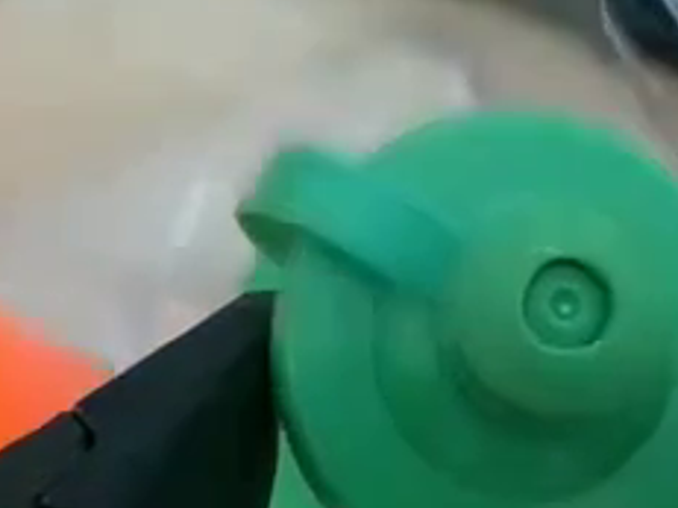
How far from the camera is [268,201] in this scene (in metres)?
0.09

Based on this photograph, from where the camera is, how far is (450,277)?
0.270ft

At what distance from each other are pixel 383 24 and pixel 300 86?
31mm

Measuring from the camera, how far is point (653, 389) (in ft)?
0.27

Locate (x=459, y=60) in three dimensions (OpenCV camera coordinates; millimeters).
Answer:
(36, -57, 274)

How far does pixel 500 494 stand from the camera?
86 mm

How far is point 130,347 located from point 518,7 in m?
0.15

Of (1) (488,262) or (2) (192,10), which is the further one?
(2) (192,10)

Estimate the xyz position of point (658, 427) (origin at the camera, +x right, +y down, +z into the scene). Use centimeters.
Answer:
(2.9, 1.5, 8.4)

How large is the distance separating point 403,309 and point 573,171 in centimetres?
2.0

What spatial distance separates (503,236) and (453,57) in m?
0.20

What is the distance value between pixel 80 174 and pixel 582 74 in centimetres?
14.6

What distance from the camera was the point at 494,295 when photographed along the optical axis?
80 millimetres

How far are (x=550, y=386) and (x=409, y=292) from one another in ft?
0.05

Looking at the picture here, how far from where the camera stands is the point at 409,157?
86 millimetres

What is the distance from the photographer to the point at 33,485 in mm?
66

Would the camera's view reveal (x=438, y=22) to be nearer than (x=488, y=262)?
No

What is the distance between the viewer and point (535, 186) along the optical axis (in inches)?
3.32

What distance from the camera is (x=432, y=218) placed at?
83 mm

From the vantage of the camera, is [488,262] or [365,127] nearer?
[488,262]

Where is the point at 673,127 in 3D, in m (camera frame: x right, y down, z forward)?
(0.099, -0.037, 0.270)
